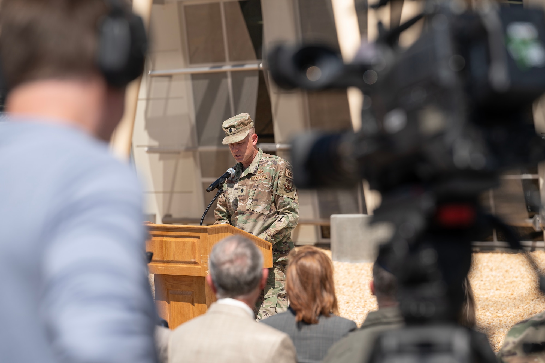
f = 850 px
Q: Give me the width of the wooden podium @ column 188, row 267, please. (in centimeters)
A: Around 59 centimeters
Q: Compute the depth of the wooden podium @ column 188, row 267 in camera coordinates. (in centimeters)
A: Around 458 centimeters
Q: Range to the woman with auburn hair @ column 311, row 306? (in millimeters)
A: Around 3721 millimeters
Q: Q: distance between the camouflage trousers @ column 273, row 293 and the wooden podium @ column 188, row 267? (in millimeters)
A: Around 532 millimeters
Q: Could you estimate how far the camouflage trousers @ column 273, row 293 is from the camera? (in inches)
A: Around 189 inches
